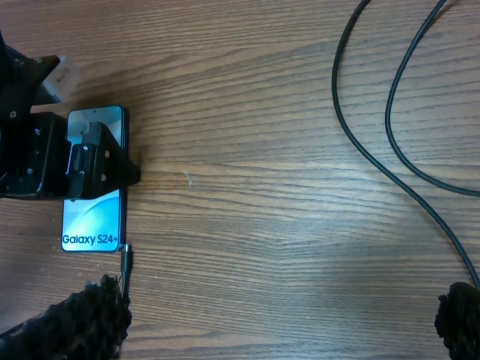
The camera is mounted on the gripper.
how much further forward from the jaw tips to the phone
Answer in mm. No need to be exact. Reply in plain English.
216 millimeters in the pointing direction.
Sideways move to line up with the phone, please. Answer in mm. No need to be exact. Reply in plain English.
That's 206 millimeters left.
